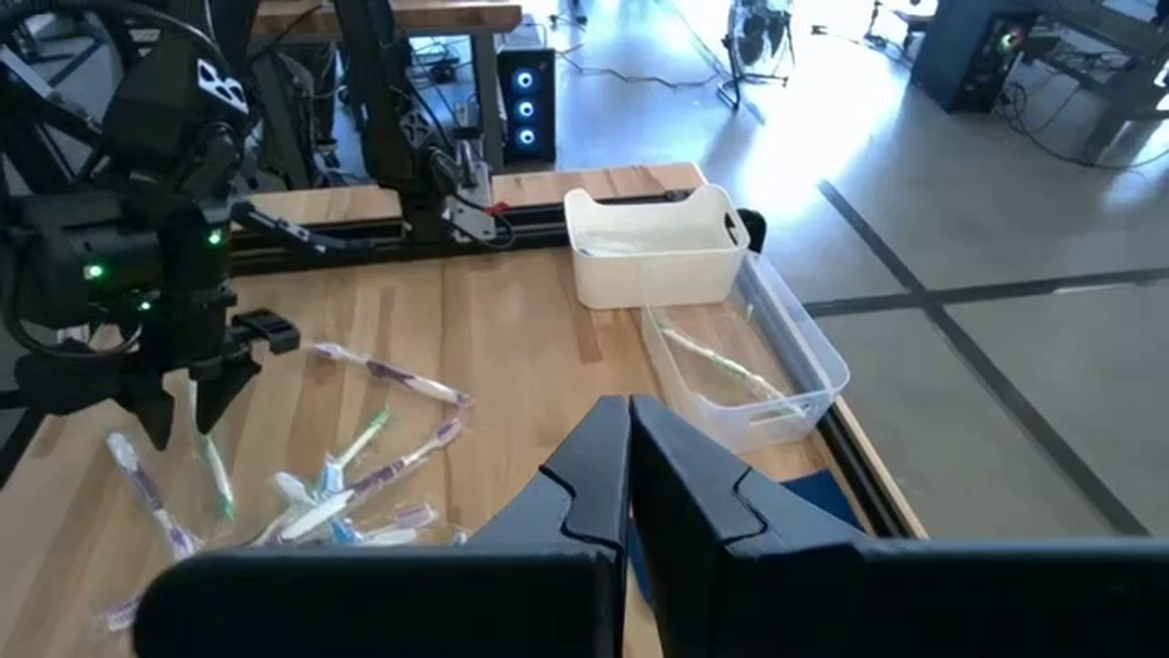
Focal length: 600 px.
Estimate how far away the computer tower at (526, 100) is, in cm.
237.3
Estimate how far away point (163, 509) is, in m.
0.485
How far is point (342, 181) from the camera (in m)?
1.919
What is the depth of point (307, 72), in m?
1.656
